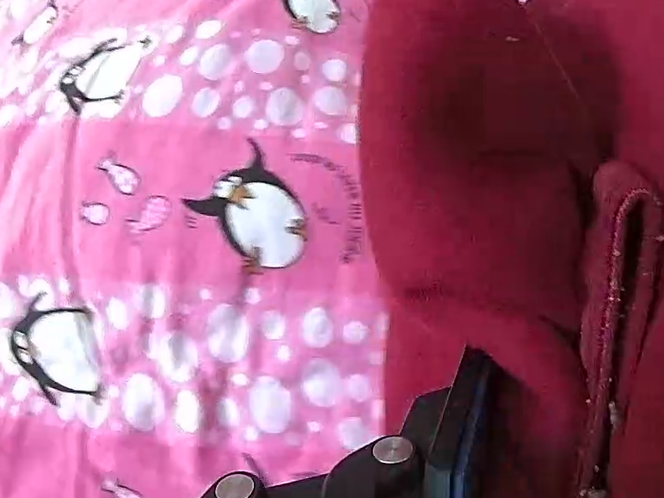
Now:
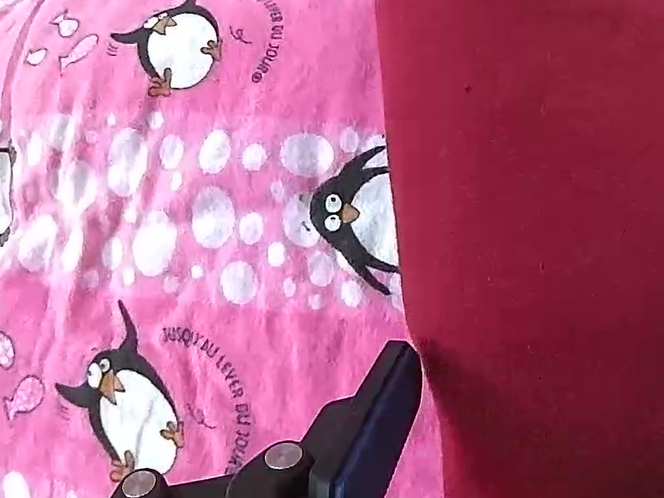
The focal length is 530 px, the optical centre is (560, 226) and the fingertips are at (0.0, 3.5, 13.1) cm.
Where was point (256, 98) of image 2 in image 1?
[350, 279]
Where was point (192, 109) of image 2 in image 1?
[288, 287]
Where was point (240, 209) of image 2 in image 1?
[346, 373]
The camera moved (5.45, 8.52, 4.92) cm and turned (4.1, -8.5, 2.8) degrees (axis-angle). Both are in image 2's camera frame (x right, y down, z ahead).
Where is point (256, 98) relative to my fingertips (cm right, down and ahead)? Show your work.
Match in image 1: (350, 279)
Lens distortion: too large to triangulate
Depth by eye ≈ 16.2 cm
Right of the camera ≈ -10.8 cm
Down from the camera ≈ -4.5 cm
Offset = (right, down, depth) − fingertips = (-10.8, -4.5, 16.2) − (0.0, 3.5, 13.1) = (-10.8, -8.0, 3.1) cm
Between the fingers? no
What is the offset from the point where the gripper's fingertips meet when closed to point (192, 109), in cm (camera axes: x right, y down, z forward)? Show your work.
Match in image 1: (288, 287)
Lens distortion: too large to triangulate
Depth by eye ≈ 15.3 cm
Right of the camera ≈ -13.2 cm
Down from the camera ≈ -4.2 cm
Offset = (right, down, depth) − fingertips = (-13.2, -4.2, 15.3) − (0.0, 3.5, 13.1) = (-13.2, -7.7, 2.2) cm
Between the fingers? no
